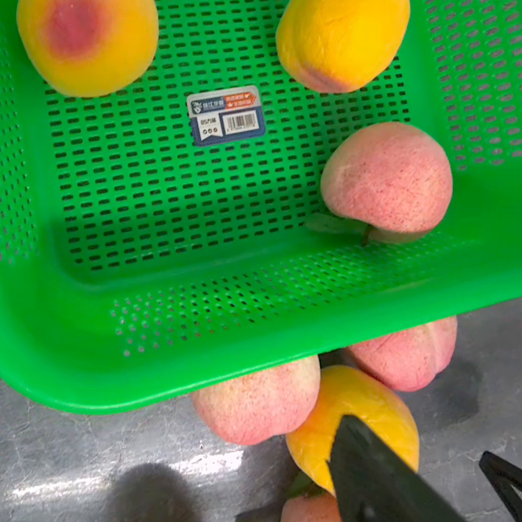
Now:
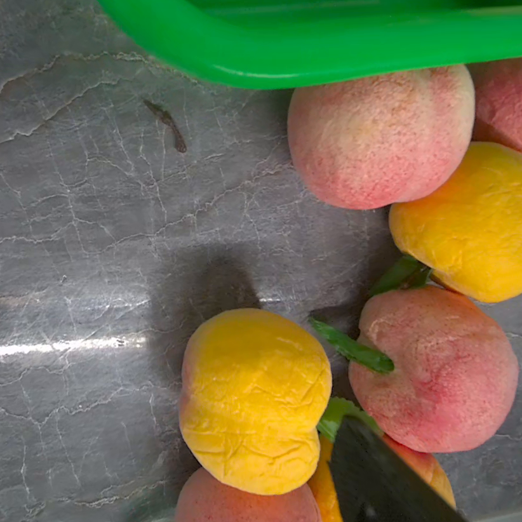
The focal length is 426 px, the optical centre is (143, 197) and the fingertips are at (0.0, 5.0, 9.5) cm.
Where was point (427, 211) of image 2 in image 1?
[302, 437]
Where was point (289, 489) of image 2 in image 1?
out of view
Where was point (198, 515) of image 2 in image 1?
out of view
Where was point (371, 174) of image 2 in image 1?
[238, 426]
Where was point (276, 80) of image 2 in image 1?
[134, 405]
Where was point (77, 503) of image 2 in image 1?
out of view
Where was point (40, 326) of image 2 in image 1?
out of view
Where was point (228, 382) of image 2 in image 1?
out of view
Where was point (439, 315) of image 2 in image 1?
out of view
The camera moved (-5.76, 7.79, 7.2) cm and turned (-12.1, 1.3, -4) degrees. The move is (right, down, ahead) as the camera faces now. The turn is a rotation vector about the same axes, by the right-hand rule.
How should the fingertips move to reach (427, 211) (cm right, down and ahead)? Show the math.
In image 1: (302, 437)
Lens distortion: small
Corrected for the turn = (302, 437) rotated by (12.1, -1.3, 4) degrees = (265, 337)
Parallax in x = 265 - 427 = -162 px
Pixels from centre = 265 - 143 = 122 px
Depth = (focal length × move right - pixels from centre × move ahead) / parallax = (426 × (-5.76) - 122 × 7.2) / (-162) = (-2453.76 - 878.4) / (-162) = -3332.16 / (-162) = 20.6 cm
Right of the camera = (x - centre x) × depth / focal length = (427 - 143) × 20.6 / 426 = 13.7 cm
Down from the camera = (y - centre y) × depth / focal length = (211 - 197) × 20.6 / 426 = 0.7 cm
From the fingertips = (right, down, depth) - fingertips = (13.7, 0.7, 20.6) - (0.0, 5.0, 9.5) = (13.7, -4.3, 11.1) cm
Between the fingers? no
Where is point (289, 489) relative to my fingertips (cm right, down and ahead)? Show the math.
In image 1: out of view, so can't triangulate
Depth ≈ 18.6 cm
Right of the camera ≈ 6.3 cm
Down from the camera ≈ 12.0 cm
From the fingertips = (right, down, depth) - fingertips = (6.3, 12.0, 18.6) - (0.0, 5.0, 9.5) = (6.3, 7.0, 9.1) cm
Between the fingers? no
